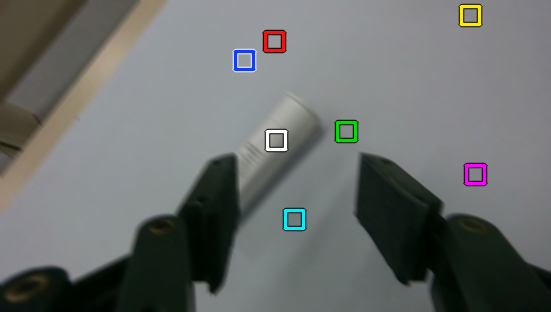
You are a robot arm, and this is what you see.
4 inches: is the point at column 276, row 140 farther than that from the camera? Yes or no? Yes.
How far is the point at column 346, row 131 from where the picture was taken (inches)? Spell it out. Six inches.
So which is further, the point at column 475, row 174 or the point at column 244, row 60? The point at column 244, row 60.
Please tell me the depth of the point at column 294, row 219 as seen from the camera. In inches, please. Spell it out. Six inches.
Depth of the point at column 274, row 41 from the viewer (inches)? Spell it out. Eight inches.
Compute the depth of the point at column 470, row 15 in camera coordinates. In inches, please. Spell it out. Six inches.
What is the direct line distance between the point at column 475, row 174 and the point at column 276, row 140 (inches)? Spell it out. Four inches.
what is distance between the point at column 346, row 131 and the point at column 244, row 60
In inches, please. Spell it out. Four inches.
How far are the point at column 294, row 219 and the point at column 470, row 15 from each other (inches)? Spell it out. Six inches.
